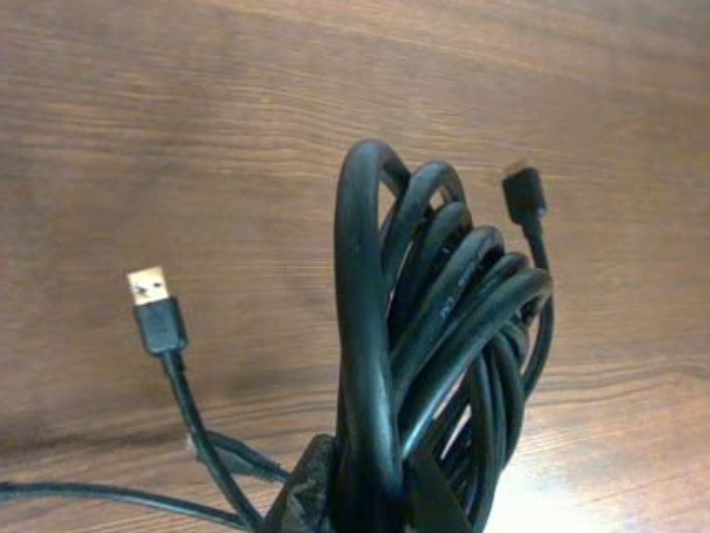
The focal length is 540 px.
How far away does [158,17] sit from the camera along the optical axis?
317mm

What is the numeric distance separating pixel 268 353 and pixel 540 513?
0.734 feet

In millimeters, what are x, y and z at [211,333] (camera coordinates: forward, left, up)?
(295, 78, -36)

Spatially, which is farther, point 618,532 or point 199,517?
point 618,532

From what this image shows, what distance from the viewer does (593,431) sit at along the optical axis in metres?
0.399

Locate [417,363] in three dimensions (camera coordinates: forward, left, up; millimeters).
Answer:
(96, -11, -17)

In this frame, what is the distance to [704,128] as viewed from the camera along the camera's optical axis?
0.542 m

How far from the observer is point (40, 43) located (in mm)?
287

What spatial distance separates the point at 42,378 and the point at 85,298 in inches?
1.64

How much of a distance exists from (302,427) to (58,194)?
6.98 inches

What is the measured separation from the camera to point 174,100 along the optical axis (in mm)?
312

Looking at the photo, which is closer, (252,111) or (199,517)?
(199,517)

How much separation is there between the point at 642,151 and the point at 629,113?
3.8 centimetres

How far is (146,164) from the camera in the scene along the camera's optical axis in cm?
29.8

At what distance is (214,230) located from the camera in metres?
0.307

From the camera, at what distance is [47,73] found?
0.286m

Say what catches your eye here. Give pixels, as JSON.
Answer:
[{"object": "cables", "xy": [419, 323]}]
